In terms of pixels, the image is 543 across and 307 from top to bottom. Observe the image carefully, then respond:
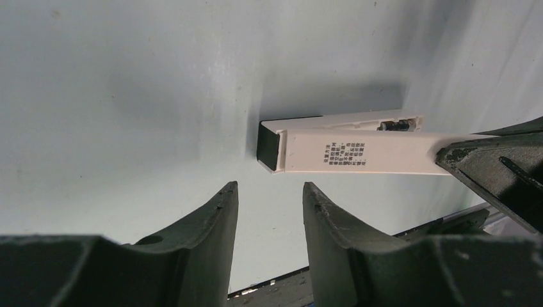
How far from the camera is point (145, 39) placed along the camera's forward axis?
4.94 inches

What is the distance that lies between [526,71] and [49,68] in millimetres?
506

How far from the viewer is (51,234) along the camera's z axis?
14.1cm

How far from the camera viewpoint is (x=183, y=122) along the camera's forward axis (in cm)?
15.0

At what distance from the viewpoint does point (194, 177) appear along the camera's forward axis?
6.61 inches

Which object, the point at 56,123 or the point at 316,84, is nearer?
the point at 56,123

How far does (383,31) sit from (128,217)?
21.2 centimetres

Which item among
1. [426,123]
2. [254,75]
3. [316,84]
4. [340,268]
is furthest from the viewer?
[426,123]

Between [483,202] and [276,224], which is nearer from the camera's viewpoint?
[276,224]

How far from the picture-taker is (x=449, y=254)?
1.29 inches

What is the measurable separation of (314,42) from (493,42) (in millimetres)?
244

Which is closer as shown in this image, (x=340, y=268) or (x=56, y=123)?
(x=340, y=268)

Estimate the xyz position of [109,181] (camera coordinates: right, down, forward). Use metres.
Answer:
(-0.085, 0.014, 0.142)

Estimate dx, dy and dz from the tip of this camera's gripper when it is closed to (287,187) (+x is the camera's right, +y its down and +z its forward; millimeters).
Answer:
(12, 7, 65)

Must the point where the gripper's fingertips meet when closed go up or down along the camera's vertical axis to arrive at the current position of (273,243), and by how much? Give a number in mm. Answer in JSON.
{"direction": "down", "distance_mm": 57}

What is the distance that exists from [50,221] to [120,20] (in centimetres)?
10.3

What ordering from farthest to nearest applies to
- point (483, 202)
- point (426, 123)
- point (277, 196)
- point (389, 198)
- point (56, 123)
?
point (483, 202) > point (389, 198) > point (426, 123) > point (277, 196) > point (56, 123)

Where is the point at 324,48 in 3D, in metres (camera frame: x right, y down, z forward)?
(0.033, -0.069, 0.180)

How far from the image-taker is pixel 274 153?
166mm

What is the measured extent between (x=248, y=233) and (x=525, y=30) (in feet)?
1.268

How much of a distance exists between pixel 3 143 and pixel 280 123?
133 mm

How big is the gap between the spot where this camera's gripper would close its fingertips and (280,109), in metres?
0.058

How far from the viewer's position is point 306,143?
16.4cm

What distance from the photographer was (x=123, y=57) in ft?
0.406

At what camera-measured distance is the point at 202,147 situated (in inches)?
6.39

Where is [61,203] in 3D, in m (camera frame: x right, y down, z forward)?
(-0.104, 0.024, 0.134)

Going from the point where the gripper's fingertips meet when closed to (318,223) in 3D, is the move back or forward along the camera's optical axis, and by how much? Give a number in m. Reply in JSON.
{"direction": "back", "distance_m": 0.058}
